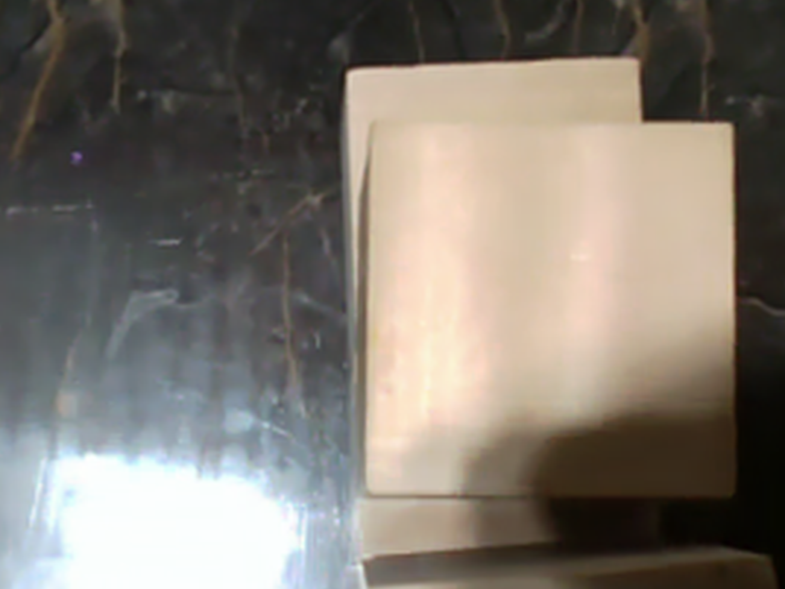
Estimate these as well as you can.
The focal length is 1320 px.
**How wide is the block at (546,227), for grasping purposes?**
0.059 meters

